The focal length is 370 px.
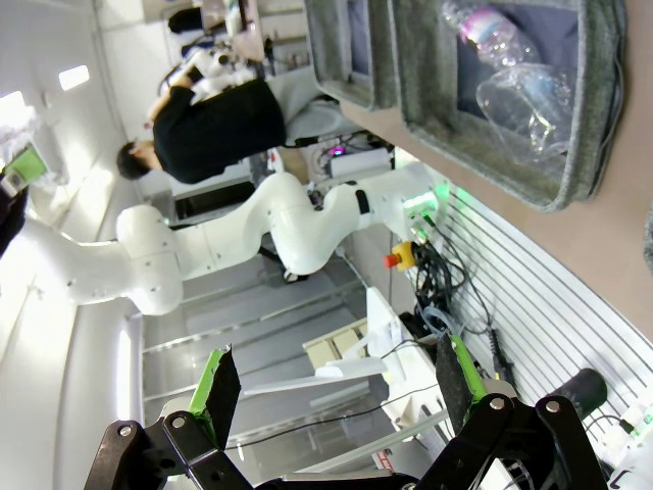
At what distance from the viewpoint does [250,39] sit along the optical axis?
1945mm

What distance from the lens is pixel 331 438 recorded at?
2.763m

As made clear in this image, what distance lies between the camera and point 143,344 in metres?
3.333

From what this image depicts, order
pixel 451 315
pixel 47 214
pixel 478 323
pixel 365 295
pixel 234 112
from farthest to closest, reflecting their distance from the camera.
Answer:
1. pixel 365 295
2. pixel 47 214
3. pixel 234 112
4. pixel 451 315
5. pixel 478 323

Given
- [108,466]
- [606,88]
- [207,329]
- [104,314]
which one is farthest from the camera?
[207,329]

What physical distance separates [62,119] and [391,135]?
349.7 centimetres

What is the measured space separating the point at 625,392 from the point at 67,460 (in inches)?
92.87

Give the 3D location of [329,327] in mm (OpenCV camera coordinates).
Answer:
(57, 726, 3663)

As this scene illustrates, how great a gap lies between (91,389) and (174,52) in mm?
4712

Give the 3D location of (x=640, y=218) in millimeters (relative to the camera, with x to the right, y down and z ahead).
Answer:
(296, -33, 258)

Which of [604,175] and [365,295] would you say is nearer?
[604,175]

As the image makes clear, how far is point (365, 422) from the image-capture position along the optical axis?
2.865 metres

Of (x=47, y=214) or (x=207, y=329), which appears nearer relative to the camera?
(x=47, y=214)

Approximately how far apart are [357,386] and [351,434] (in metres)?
0.476

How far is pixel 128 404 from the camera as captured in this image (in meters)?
2.402

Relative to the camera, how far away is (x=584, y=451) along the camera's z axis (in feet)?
0.217

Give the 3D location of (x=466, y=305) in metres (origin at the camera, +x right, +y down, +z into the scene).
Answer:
(0.347, 0.125, 0.855)

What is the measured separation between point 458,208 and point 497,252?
0.138 meters

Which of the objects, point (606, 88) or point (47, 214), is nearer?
point (606, 88)

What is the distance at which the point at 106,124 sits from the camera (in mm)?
4141

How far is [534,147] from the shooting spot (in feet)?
1.176

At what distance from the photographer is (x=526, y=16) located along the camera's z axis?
297 millimetres

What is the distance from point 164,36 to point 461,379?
5.956 meters
